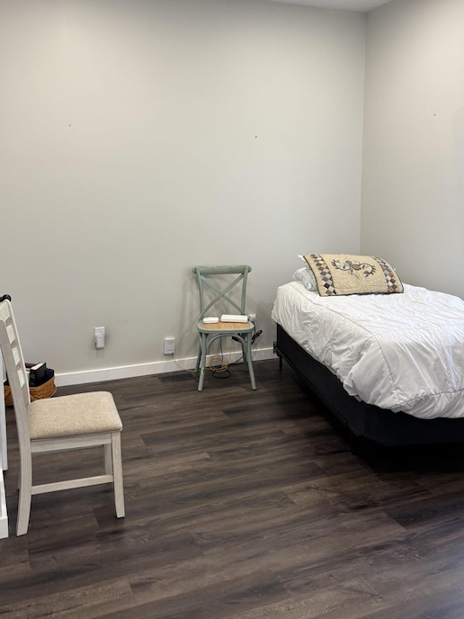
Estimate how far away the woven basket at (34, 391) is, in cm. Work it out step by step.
Edge pixels: (3, 395), (55, 382)
Physical size: about 35.9 cm
Apparent size = sqrt((55 - 3)^2 + (395 - 382)^2) = 54 px
Focal length: about 530 px
Distance = focal length * physical size / apparent size = 530 * 35.9 / 54 = 352.4 cm
